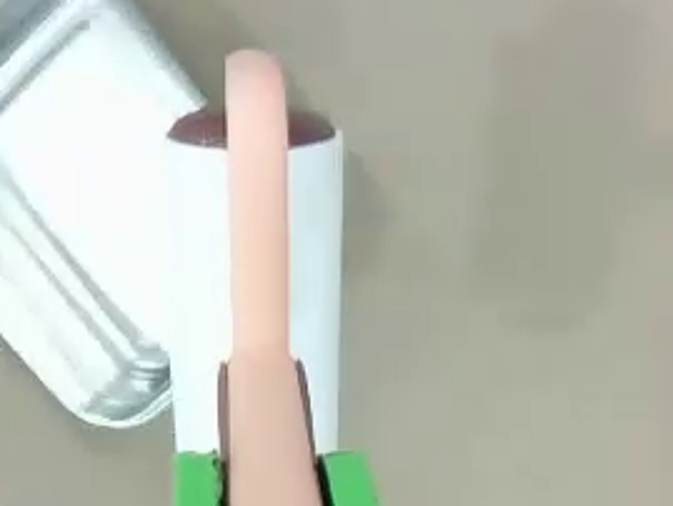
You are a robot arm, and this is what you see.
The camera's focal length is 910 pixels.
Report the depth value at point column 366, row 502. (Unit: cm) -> Estimated at 14.4 cm.
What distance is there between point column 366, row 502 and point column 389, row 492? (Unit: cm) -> About 28.4 cm, straight-line.
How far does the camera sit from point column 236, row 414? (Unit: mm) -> I'd estimate 166 mm.
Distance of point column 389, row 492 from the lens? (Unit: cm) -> Close to 41.8 cm.
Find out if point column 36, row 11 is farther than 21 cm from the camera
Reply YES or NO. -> YES.
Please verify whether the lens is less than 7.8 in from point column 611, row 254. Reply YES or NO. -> NO.
